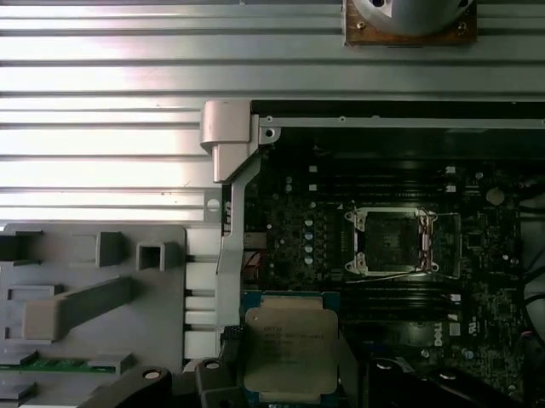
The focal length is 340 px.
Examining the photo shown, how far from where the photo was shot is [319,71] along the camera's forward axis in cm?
40.8

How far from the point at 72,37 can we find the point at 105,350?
1.261ft

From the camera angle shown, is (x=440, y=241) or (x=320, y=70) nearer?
(x=440, y=241)

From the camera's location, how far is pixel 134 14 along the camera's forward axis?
0.420 metres

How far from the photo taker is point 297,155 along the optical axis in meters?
0.364

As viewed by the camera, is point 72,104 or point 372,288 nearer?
point 372,288

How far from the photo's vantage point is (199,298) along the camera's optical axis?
392 mm

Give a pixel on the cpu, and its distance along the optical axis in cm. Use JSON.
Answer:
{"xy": [292, 348], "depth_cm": 15.2}

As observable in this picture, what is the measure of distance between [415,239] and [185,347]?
28.8 cm

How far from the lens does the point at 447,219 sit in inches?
14.62

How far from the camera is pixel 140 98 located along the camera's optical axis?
411 mm

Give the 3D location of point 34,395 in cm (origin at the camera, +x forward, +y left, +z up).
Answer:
(38.1, 27.0, -21.5)

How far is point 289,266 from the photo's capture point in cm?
37.2

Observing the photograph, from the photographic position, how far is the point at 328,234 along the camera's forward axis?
1.206 ft

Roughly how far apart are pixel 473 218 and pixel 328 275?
0.173 meters

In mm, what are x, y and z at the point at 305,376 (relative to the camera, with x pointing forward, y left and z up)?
(151, -16, -76)

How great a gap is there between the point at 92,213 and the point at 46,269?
0.083 metres

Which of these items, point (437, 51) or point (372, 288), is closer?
point (372, 288)
